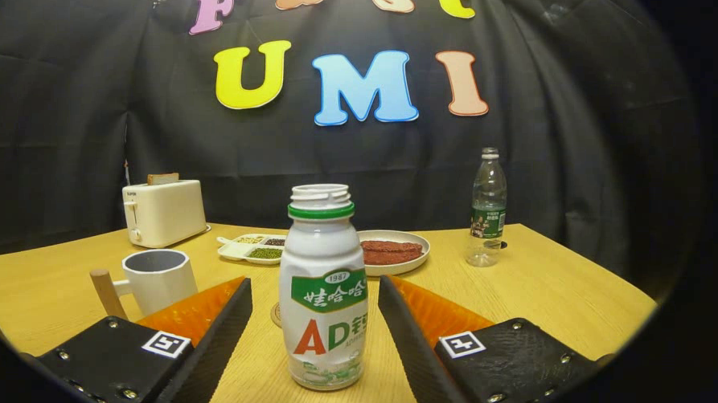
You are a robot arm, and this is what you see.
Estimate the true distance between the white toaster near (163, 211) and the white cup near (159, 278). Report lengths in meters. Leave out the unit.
0.367
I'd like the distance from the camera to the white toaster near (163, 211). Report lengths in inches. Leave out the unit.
18.2
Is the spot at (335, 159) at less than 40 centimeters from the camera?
No
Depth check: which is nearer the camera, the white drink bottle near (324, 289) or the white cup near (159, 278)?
white drink bottle
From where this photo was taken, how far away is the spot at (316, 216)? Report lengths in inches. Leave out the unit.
5.5
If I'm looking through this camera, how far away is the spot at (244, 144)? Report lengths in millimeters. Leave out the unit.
774
